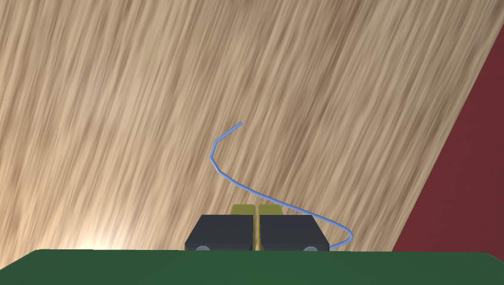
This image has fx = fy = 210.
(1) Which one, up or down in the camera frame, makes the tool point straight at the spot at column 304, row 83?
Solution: Move the hand up.
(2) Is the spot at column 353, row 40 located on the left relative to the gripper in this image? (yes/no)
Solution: No
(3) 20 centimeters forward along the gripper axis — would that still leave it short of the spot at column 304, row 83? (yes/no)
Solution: No
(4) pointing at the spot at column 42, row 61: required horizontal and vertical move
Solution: I'd say 23.3 centimeters to the left and 12.1 centimeters up.
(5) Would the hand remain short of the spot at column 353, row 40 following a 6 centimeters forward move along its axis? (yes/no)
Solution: Yes
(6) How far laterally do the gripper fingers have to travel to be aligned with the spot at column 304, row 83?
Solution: 5.3 centimeters to the right, roughly.
